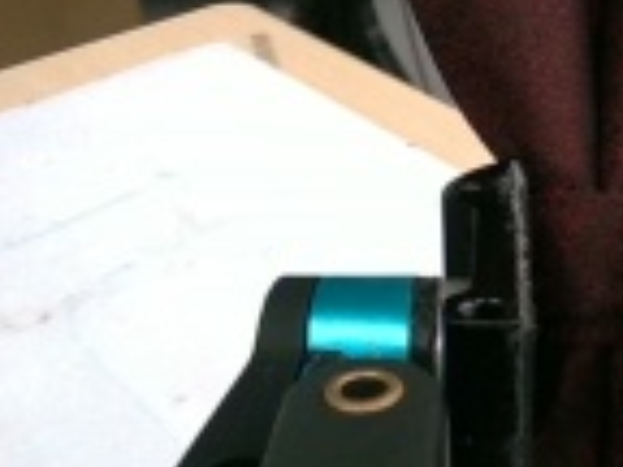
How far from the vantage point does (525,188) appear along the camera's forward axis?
9.2 cm

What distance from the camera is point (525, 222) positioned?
0.09 m

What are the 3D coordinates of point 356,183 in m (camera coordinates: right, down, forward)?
(0.026, -0.026, 0.500)

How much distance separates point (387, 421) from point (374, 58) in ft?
4.71

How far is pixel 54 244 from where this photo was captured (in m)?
0.48

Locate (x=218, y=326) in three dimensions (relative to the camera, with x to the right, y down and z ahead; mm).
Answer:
(-37, 40, 420)

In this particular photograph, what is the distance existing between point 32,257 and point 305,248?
127 mm

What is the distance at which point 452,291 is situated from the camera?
0.08 metres

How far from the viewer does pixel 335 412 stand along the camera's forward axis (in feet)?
0.22

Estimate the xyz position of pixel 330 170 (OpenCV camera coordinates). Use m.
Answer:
(0.013, -0.034, 0.513)

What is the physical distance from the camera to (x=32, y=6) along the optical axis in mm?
1953

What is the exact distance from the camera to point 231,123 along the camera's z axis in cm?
56.1

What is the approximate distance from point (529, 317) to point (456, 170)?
431 mm

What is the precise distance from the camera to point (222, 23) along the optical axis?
721 millimetres

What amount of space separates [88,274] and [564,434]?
38.7 centimetres

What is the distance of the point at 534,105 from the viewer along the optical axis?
9.1cm

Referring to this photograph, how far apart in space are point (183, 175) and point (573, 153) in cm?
44.0

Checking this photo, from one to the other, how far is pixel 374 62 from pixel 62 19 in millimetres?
800
